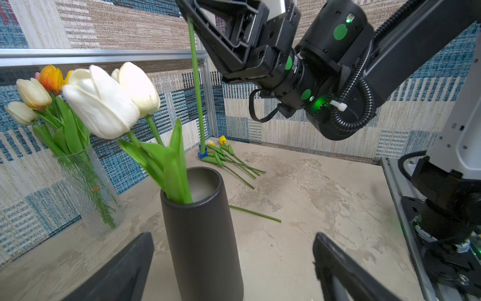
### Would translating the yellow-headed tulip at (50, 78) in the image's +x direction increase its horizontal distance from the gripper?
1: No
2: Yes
1: No

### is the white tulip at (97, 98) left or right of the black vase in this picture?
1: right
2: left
2: left

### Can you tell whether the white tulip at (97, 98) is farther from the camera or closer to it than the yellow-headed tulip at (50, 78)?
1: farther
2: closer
2: closer

